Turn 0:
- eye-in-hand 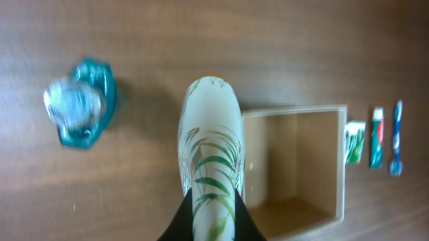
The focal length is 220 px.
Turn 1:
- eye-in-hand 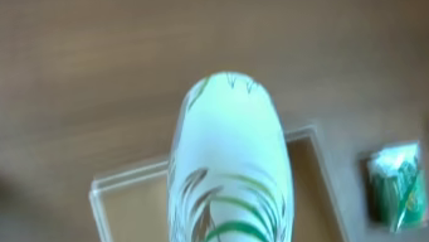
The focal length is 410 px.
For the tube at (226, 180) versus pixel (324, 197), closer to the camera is the tube at (226, 180).
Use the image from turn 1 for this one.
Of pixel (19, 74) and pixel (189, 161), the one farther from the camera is pixel (19, 74).
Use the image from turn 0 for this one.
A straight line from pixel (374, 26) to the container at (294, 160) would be 36.5 cm long.
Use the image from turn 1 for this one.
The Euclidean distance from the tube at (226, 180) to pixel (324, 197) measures 24.3 cm.
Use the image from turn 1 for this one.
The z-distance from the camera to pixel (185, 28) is 44.7 cm.
